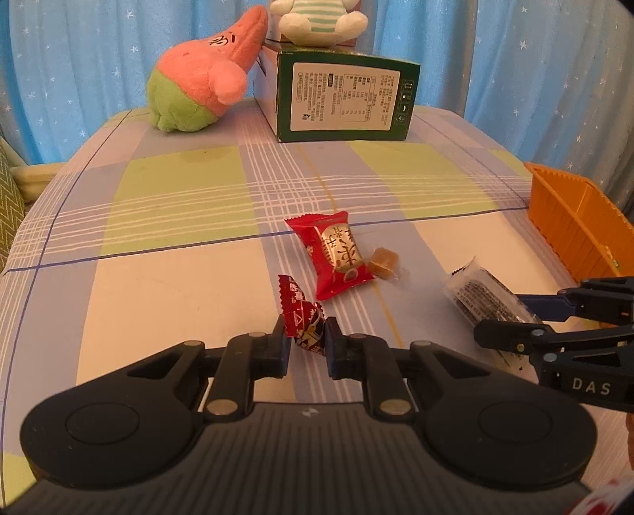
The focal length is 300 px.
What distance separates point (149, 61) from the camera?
0.572m

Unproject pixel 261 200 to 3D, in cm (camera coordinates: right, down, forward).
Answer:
(-4.6, -4.9, 28.5)

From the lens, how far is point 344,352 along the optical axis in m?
0.100

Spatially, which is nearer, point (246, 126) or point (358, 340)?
point (358, 340)

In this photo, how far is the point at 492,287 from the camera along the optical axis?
0.176 m

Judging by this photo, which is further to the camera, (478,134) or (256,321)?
(478,134)

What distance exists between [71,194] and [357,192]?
13.61 inches

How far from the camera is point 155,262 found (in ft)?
0.718

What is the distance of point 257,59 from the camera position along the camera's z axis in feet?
1.457

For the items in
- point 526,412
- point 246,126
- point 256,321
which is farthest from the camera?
point 246,126

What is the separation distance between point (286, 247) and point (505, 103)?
83.0cm

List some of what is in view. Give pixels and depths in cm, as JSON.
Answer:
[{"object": "small brown caramel", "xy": [383, 263], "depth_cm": 22.8}, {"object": "packet", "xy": [482, 298], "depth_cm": 17.3}, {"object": "green box", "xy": [344, 100], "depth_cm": 36.0}, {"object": "white plush toy", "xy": [317, 20], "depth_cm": 29.5}, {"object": "small red foil candy", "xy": [302, 317], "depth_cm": 13.4}]

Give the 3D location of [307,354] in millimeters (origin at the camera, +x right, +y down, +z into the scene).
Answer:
(-1, 66, 180)

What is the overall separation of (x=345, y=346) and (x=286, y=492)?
0.069 metres

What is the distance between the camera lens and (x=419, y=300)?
0.217 meters

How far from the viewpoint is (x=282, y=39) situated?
33.9 cm

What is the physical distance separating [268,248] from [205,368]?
15.8cm

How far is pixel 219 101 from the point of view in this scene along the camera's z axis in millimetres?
339
